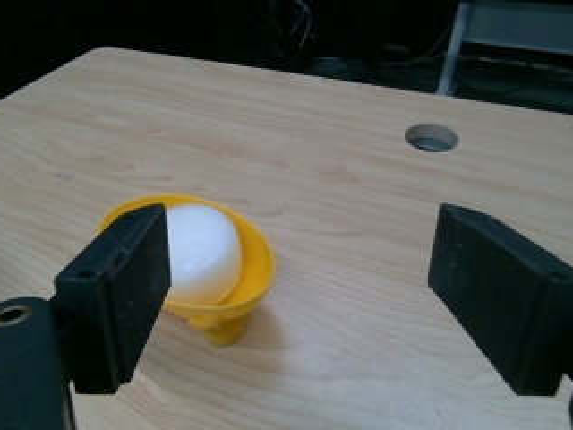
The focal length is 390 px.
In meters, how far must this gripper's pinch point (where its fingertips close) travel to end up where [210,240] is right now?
0.122

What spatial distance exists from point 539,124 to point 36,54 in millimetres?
1061

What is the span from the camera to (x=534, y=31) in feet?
4.487

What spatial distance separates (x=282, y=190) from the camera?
347mm

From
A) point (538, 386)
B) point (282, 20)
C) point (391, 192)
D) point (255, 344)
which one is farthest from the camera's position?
point (282, 20)

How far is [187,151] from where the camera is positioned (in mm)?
399

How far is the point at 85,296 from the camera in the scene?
63 mm

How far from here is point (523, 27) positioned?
4.492 feet

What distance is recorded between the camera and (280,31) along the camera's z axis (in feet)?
5.732

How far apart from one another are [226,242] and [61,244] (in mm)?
177

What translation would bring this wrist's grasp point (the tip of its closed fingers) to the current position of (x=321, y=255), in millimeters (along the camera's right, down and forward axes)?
(22, 24, 180)

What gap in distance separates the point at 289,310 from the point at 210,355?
5.8 centimetres

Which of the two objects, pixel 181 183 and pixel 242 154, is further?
pixel 242 154

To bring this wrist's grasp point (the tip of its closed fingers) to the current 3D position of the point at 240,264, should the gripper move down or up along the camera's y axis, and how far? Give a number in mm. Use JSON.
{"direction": "down", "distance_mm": 23}

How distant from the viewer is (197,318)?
0.688ft

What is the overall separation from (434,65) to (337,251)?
1.728 m

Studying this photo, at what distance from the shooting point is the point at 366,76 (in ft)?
5.510

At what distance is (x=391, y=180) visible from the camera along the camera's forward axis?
349 millimetres

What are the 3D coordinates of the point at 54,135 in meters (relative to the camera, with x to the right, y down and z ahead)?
(-0.270, -0.093, 0.439)

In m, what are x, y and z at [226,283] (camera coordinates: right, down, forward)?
(-0.035, 0.040, 0.225)

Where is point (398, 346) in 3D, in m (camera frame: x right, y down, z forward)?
(0.068, 0.080, 0.239)

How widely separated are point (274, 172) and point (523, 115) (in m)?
0.265

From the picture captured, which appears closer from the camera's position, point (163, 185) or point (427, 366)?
point (427, 366)

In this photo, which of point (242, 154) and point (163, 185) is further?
point (242, 154)

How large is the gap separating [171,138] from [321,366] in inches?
11.49

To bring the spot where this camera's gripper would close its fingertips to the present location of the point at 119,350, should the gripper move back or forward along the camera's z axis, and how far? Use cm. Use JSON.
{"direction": "back", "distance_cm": 4.4}

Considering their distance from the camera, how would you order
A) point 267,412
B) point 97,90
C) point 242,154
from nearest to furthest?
point 267,412, point 242,154, point 97,90
